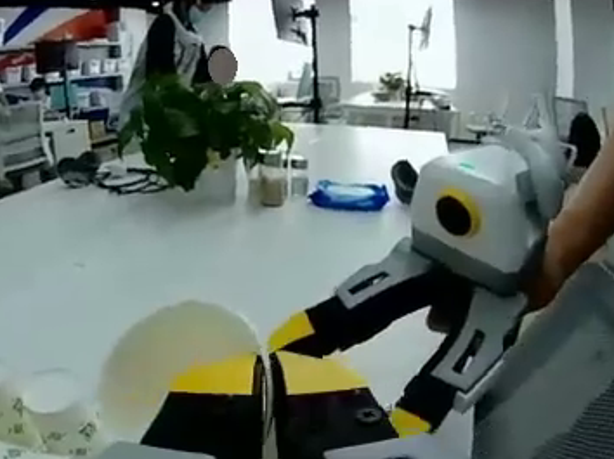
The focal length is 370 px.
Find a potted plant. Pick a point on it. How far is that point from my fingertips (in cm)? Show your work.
Where the fingertips would meet: pixel (254, 321), depth ≈ 12.4 cm
Potted plant: pixel (193, 130), depth ≈ 71.5 cm
Ahead = object depth − fingertip depth = 71.5 − 12.4 = 59.1 cm
Right of the fingertips ≈ -13.3 cm
Down from the fingertips ≈ -14.9 cm
Straight-line distance = √(ahead² + right² + down²) = √(59.1² + (-13.3)² + (-14.9)²) = 62.4 cm
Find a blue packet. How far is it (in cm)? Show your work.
Position in the image: (332, 194)
Opposite edges: (311, 193), (387, 199)
Apparent size = √((387 − 311)² + (199 − 193)²) = 76 px
Real size ≈ 17.2 cm
Distance from the camera = focal length × real size ÷ apparent size = 370 × 17.2 ÷ 76 = 83.7 cm
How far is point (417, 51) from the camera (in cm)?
282.2
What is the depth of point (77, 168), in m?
1.008
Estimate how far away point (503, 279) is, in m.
0.152
